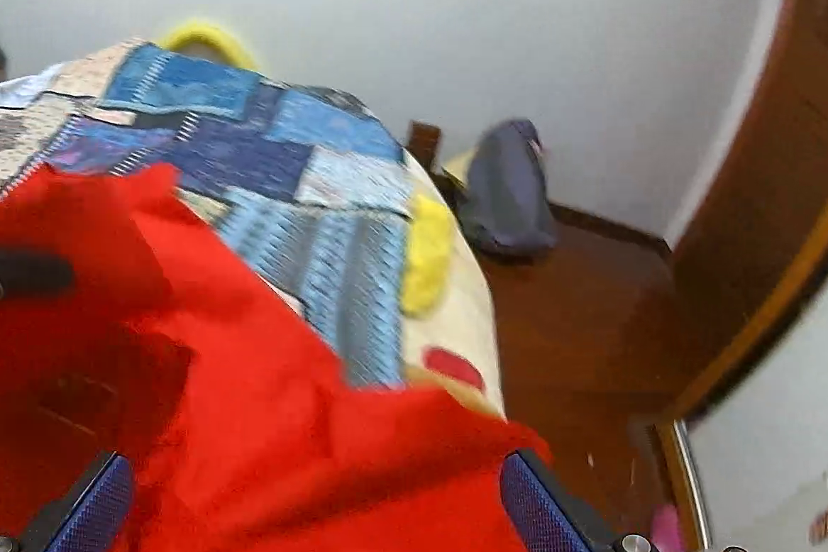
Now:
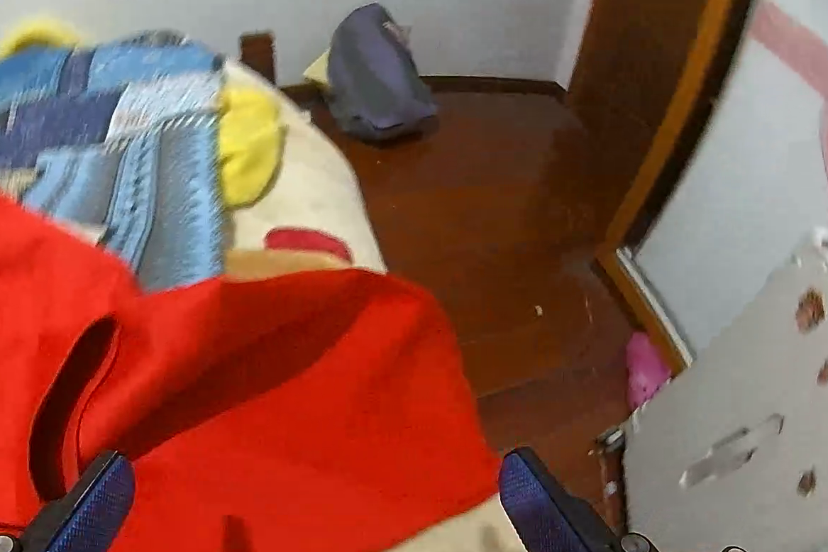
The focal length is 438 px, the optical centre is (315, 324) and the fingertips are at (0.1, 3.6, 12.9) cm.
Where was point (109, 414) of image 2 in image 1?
[303, 487]
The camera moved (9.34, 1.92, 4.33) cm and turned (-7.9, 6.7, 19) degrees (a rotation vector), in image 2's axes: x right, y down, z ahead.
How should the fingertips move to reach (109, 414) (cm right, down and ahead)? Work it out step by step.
Match in image 1: (303, 487)
Lens distortion: too large to triangulate
Estimated depth ≈ 17.8 cm
Right of the camera ≈ -9.2 cm
Down from the camera ≈ 4.0 cm
Offset = (right, down, depth) - fingertips = (-9.2, 4.0, 17.8) - (0.1, 3.6, 12.9) = (-9.3, 0.4, 4.9) cm
If I closed now, would that point be between the fingertips? no
